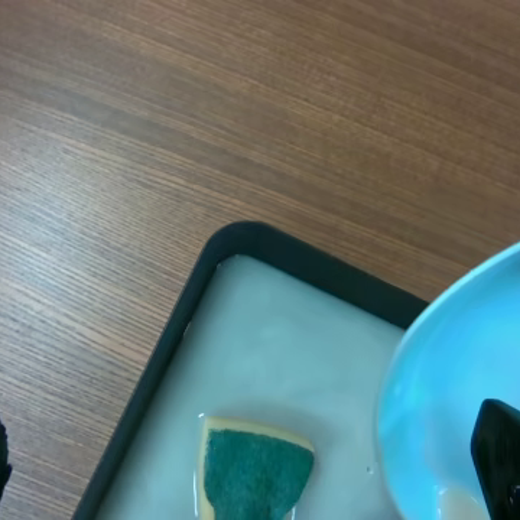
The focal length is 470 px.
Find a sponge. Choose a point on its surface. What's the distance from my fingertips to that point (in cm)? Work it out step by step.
Where the fingertips would meet: at (235, 427), depth ~ 9.5 cm
Sponge: at (257, 457), depth ~ 22.4 cm
Forward = object depth - fingertip depth = 22.4 - 9.5 = 12.9 cm
Right of the fingertips ~ 0.9 cm
Down from the fingertips ~ 6.0 cm
Distance = sqrt(forward**2 + right**2 + down**2) = sqrt(12.9**2 + 0.9**2 + 6.0**2) = 14.3 cm
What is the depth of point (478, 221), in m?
0.30
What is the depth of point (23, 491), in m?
0.24
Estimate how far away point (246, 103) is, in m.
0.31
